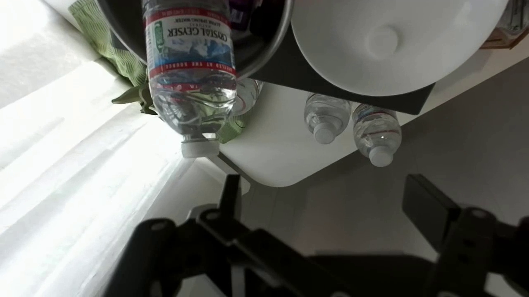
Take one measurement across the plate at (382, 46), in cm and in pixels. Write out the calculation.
Real span ≈ 15.1 cm
Edge pixels: (299, 48), (478, 48)
Apparent span = 478 - 299 = 179 px
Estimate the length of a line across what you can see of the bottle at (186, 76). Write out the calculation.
Real span ≈ 6.0 cm
Edge pixels: (149, 80), (235, 73)
Apparent span = √((235 - 149)² + (80 - 73)²) = 86 px
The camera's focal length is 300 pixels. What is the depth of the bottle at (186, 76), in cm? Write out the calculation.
Distance = focal length · real span / apparent span = 300 · 6.0 / 86 = 20.9 cm
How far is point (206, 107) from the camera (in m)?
0.209
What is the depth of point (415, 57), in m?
0.282
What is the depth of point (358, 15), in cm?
27.3
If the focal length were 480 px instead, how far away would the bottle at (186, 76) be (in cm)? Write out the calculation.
Distance = focal length · real span / apparent span = 480 · 6.0 / 86 = 33.5 cm
